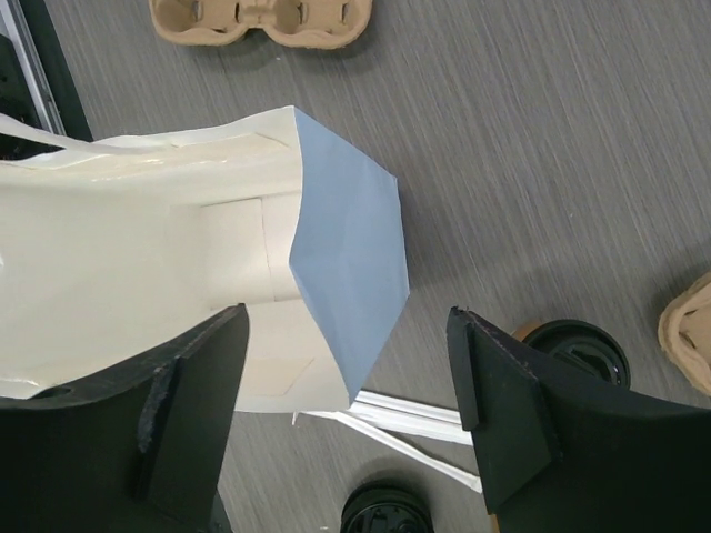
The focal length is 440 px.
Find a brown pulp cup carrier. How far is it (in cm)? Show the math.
Pixel: (213, 22)
Edge pixels: (153, 24), (367, 24)
Size in pixels = 367 - 153 = 214 px
Physical size ≈ 20.0 cm
Distance from the camera = focal length * physical size / size in pixels = 440 * 20.0 / 214 = 41.1 cm
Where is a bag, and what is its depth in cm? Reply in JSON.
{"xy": [274, 241], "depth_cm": 43.1}
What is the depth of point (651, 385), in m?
0.421
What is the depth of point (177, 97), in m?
0.452
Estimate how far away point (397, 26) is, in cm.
43.1
